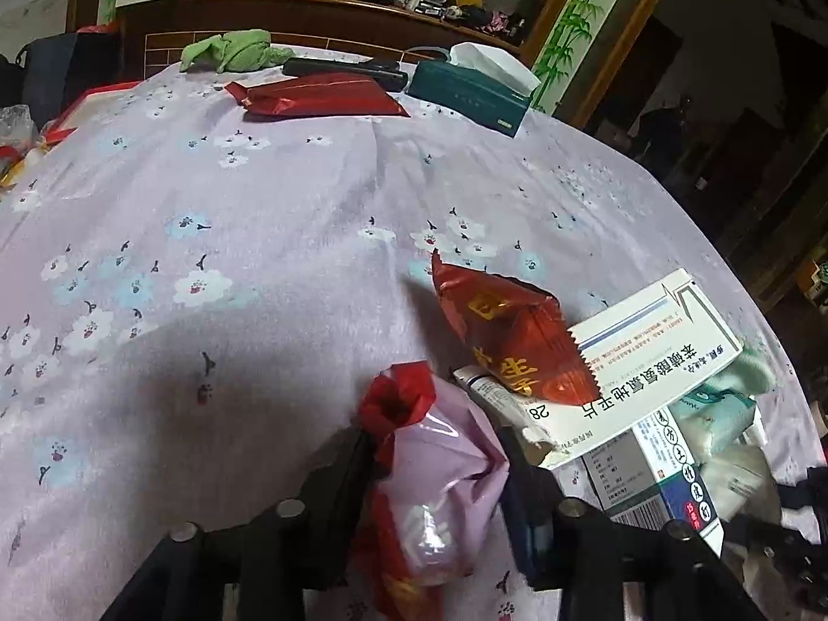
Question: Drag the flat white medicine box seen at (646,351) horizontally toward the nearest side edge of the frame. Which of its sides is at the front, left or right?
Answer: right

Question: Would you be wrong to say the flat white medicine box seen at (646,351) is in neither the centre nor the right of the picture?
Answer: yes

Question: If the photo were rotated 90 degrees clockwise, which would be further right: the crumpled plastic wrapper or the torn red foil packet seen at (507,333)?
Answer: the torn red foil packet

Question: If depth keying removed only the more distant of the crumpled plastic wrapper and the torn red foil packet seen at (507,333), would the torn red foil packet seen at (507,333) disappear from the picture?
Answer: yes

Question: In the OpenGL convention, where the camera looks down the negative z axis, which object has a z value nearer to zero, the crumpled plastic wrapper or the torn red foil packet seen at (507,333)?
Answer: the crumpled plastic wrapper

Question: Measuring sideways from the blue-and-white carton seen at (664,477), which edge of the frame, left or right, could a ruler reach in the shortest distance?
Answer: right

